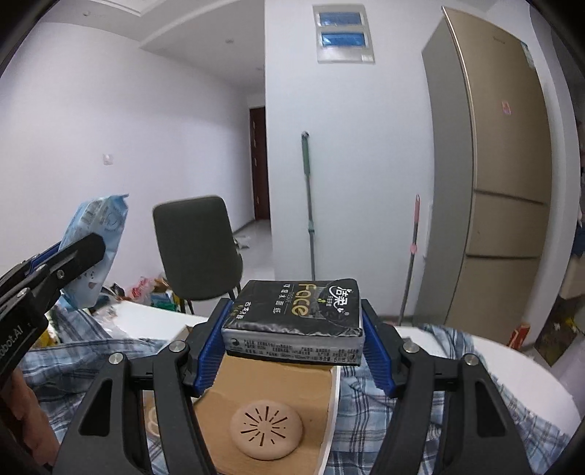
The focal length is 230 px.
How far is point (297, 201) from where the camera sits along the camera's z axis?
1.295 meters

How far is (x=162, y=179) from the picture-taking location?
195.3 cm

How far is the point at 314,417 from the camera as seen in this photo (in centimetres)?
20.8

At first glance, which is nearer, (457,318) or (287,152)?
(457,318)

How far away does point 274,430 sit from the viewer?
18.2cm

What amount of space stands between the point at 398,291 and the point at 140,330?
1398 mm

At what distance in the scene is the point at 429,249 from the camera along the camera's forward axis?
3.726ft

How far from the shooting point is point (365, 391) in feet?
0.776

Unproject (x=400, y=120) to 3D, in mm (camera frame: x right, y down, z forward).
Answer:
(603, -682, 995)

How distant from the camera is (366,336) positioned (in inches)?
3.58

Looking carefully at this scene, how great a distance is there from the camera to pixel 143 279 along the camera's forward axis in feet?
5.308

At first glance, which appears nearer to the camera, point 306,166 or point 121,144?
point 306,166

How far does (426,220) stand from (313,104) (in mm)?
926

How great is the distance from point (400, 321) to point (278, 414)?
3.457 feet

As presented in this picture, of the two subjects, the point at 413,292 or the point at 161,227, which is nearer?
the point at 161,227

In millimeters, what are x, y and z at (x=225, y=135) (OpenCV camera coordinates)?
(-1010, -1660, 3030)

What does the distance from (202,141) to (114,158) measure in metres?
1.377

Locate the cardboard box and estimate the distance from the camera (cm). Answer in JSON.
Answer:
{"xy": [277, 376], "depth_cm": 27.1}

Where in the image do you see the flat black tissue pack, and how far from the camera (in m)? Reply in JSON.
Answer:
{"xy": [293, 310], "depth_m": 0.102}
